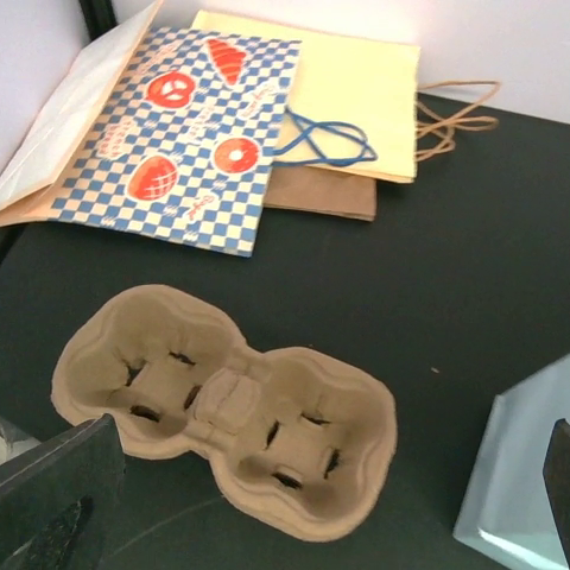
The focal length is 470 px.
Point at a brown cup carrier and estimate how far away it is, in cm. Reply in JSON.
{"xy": [292, 426], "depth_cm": 32.3}
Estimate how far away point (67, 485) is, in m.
0.077
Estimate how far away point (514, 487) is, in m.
0.260
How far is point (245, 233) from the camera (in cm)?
40.7
